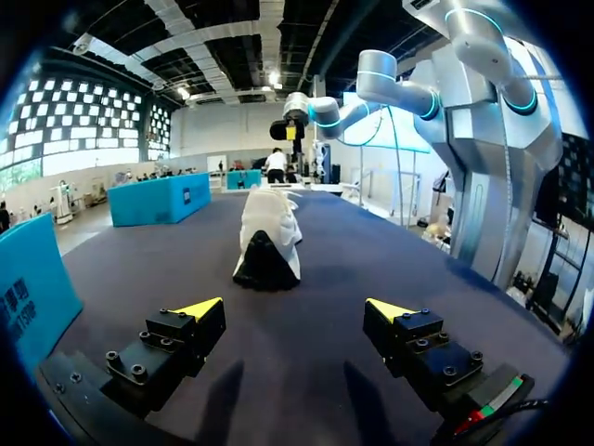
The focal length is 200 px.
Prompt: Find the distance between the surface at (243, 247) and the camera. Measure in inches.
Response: 9 inches.

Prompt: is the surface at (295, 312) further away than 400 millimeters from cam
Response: No.

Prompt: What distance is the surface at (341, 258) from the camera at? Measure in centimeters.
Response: 33 centimeters.

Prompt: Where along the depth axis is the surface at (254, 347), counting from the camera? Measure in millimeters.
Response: 152 millimeters.

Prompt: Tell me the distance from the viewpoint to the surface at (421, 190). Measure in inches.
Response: 119 inches.

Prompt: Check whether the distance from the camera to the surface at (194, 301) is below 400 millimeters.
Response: Yes.

